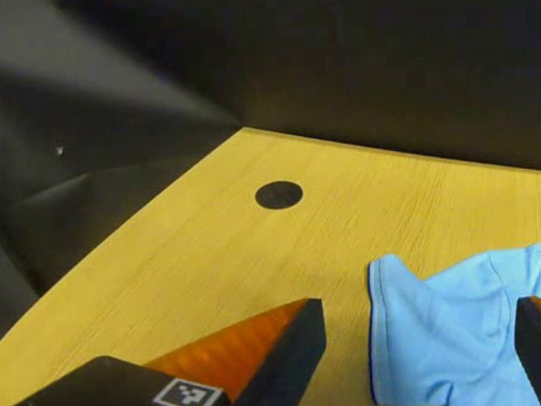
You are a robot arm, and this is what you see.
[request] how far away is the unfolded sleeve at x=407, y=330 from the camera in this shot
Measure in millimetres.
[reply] ~269 millimetres.
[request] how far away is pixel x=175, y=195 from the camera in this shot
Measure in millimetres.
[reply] ~468 millimetres.
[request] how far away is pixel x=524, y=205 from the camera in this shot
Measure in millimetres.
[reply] ~343 millimetres.
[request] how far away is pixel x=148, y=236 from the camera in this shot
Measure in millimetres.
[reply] ~411 millimetres.
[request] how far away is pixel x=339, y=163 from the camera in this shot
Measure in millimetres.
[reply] ~472 millimetres.
